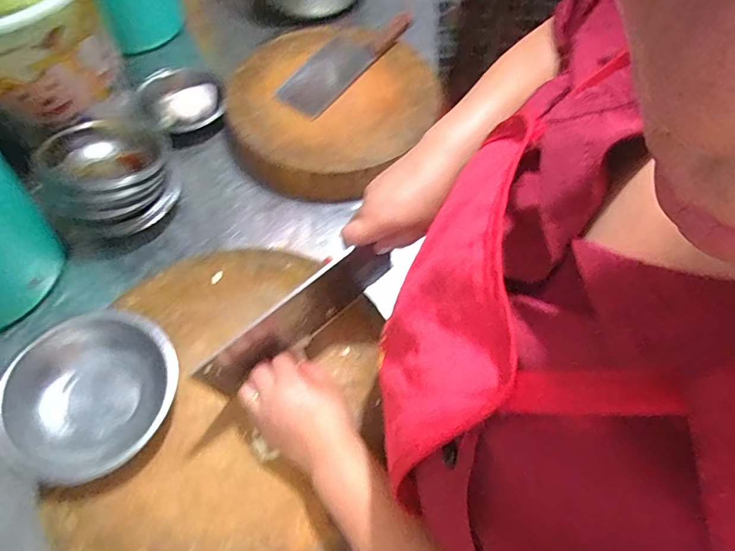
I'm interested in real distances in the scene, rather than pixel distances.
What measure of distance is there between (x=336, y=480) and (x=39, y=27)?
2.154 feet

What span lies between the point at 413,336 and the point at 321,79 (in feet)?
2.040

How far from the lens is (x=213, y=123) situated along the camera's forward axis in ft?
2.572

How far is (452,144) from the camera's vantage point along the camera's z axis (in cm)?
40.0

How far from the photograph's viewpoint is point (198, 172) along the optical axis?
76.9cm

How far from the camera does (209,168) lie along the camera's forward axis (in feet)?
2.544

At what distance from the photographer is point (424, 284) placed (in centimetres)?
29.8

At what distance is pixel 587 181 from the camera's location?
19.6 cm

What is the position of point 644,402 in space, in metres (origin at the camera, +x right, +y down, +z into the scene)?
(0.095, 0.044, 0.155)

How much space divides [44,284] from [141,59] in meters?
0.496

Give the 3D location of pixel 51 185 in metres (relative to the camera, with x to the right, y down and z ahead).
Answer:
(-0.397, -0.113, 0.567)

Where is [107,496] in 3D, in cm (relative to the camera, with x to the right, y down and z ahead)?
(-25.0, 21.3, 43.5)

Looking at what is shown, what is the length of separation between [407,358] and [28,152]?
601mm

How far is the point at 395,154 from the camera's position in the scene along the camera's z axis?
70.2cm

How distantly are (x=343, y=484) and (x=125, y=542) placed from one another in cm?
21.9

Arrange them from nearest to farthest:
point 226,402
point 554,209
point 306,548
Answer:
point 554,209
point 306,548
point 226,402

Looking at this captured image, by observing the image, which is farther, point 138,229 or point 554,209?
point 138,229

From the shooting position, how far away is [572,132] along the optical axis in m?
0.205

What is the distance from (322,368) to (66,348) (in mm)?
265

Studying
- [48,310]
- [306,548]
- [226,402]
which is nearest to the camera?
[306,548]

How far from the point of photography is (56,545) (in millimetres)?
417

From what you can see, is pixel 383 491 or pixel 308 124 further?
pixel 308 124

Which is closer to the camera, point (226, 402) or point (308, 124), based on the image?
point (226, 402)
